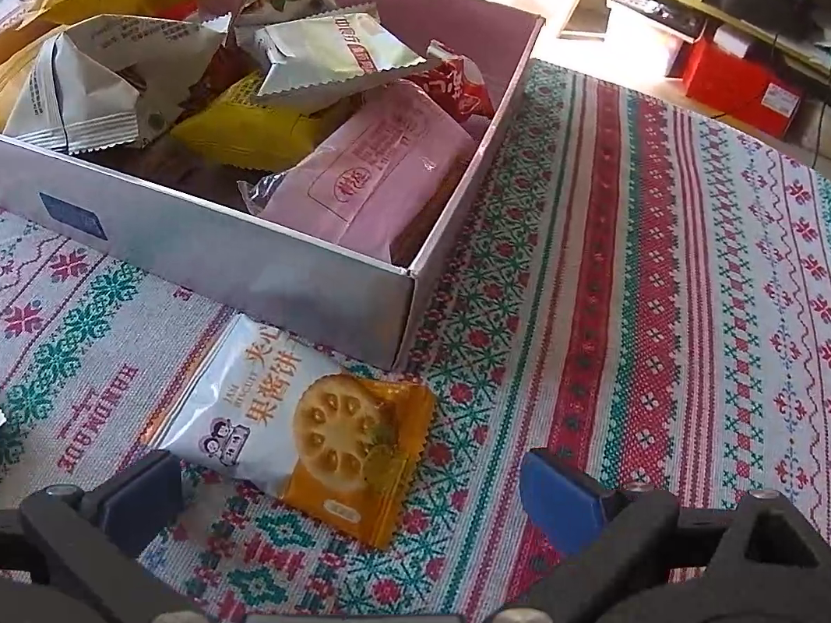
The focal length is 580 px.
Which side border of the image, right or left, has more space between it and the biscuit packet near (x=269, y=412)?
right
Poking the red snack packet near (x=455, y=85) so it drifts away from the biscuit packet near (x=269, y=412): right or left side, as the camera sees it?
left
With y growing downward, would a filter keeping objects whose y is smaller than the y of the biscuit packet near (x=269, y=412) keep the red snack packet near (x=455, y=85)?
yes
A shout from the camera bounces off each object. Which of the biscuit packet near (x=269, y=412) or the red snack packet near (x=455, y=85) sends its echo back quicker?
the biscuit packet
